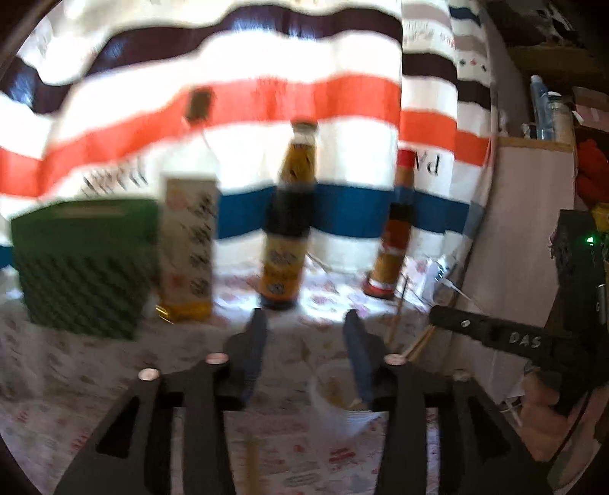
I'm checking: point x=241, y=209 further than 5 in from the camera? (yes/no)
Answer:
Yes
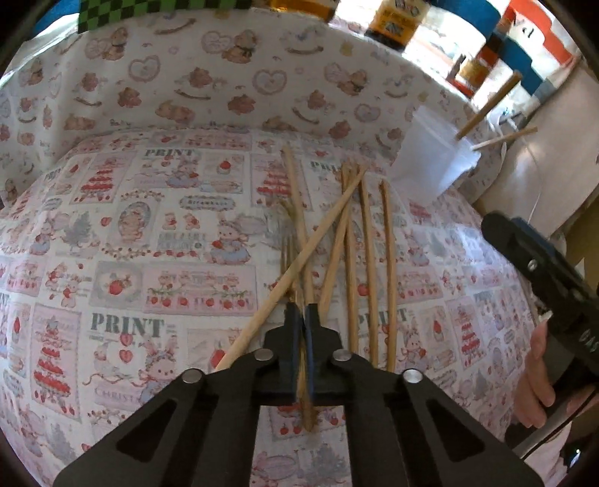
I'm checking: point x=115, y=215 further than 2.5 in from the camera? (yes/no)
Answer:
Yes
